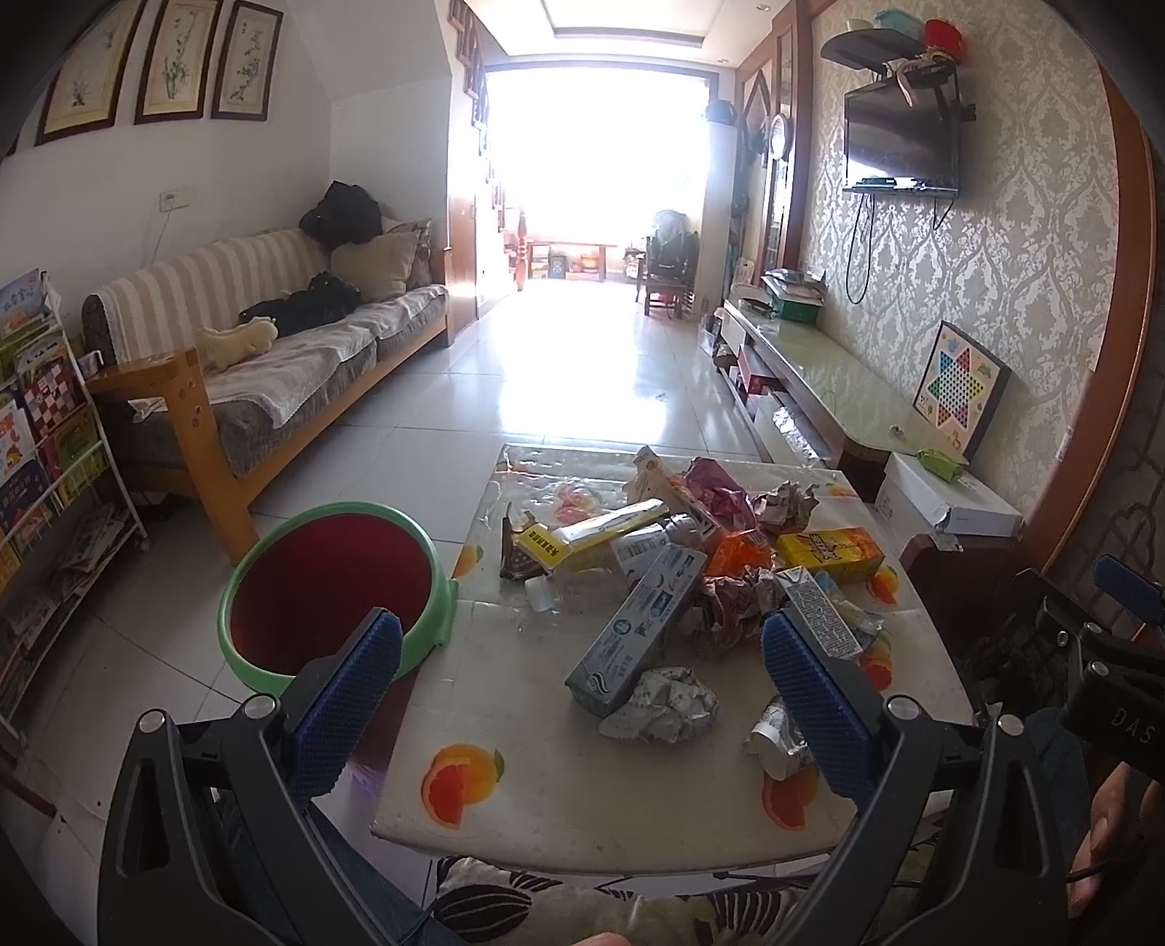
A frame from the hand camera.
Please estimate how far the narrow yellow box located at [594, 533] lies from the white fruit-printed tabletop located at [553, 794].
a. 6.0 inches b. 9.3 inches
b. 9.3 inches

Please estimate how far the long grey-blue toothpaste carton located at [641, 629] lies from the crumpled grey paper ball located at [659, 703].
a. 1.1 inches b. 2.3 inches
b. 2.3 inches

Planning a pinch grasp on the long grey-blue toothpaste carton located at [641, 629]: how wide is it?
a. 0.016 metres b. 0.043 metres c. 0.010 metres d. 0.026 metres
b. 0.043 metres

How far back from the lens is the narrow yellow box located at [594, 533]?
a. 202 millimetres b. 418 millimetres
b. 418 millimetres

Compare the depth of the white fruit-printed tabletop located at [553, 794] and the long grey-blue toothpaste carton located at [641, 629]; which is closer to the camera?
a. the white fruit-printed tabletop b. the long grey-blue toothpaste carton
a. the white fruit-printed tabletop

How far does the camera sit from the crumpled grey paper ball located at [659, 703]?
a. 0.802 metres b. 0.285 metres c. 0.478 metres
b. 0.285 metres

